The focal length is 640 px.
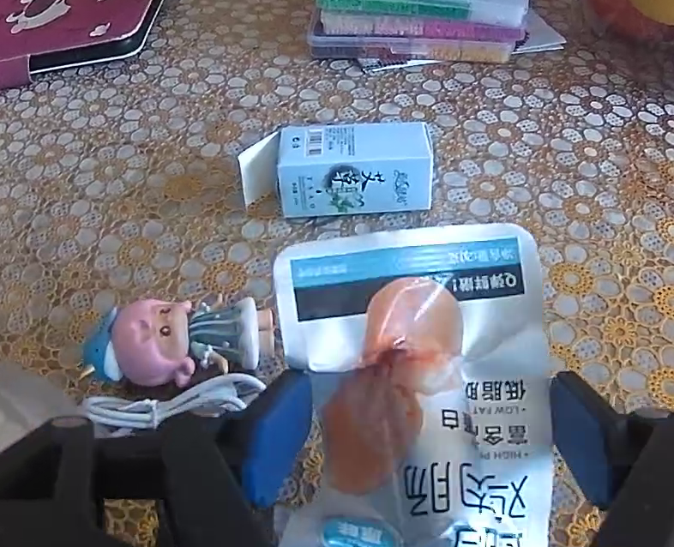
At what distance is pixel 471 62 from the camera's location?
38.0 cm

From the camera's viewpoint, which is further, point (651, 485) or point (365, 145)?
point (365, 145)

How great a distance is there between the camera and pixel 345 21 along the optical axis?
36.9cm

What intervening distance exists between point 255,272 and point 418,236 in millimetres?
139

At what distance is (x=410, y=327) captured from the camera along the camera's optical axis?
15.1cm

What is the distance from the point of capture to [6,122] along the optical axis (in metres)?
0.38

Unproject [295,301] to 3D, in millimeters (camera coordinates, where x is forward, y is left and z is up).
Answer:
(153, 10, -7)

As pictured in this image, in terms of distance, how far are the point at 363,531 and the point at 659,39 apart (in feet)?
1.17

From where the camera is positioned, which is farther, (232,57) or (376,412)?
(232,57)

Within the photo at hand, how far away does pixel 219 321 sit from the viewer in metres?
0.24

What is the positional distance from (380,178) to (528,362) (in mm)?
154

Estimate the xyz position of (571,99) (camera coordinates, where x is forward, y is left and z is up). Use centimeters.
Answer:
(35.3, -13.8, 10.4)

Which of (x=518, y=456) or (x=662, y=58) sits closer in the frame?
(x=518, y=456)

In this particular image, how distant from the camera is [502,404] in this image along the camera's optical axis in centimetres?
14.1

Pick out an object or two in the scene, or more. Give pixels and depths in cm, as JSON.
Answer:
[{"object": "white snack pouch", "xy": [412, 335], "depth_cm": 15.0}]

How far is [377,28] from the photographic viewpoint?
370mm

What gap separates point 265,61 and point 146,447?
0.34 meters

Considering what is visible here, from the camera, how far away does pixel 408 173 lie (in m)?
0.28
